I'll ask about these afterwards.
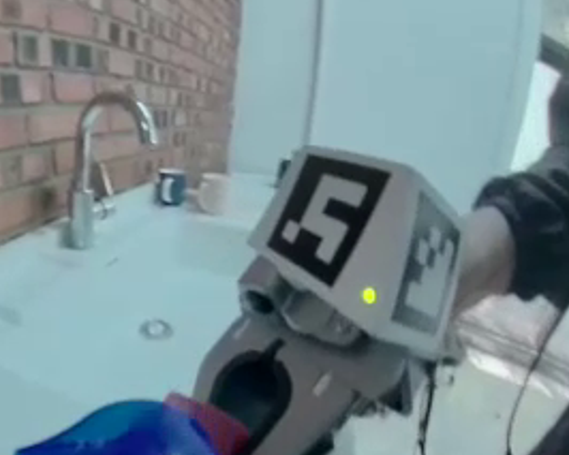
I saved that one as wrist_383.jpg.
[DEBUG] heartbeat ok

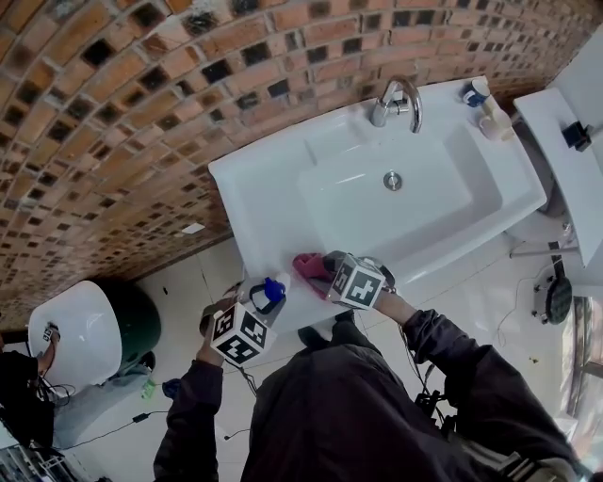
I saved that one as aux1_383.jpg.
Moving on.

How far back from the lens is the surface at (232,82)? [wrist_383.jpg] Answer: Looks like 64.1 inches.
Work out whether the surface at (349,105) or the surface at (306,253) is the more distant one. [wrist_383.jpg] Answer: The surface at (349,105) lies farther out.
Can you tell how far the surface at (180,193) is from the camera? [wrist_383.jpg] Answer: Approximately 33.0 inches.
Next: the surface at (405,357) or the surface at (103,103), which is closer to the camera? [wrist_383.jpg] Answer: Closer: the surface at (405,357)
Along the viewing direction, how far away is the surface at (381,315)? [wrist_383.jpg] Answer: 4.7 inches, roughly.
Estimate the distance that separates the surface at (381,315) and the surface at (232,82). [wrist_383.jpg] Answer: 66.7 inches
